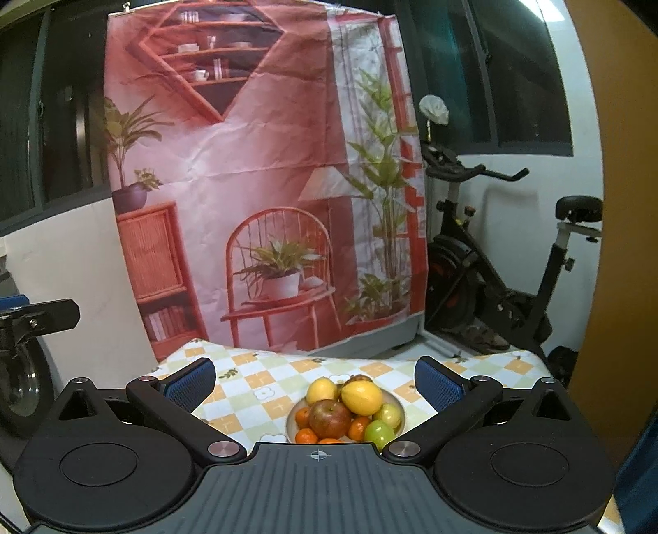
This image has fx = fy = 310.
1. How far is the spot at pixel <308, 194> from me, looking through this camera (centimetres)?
108.6
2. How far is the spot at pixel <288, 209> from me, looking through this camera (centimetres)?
107.1
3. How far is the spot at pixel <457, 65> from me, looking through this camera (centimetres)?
134.5
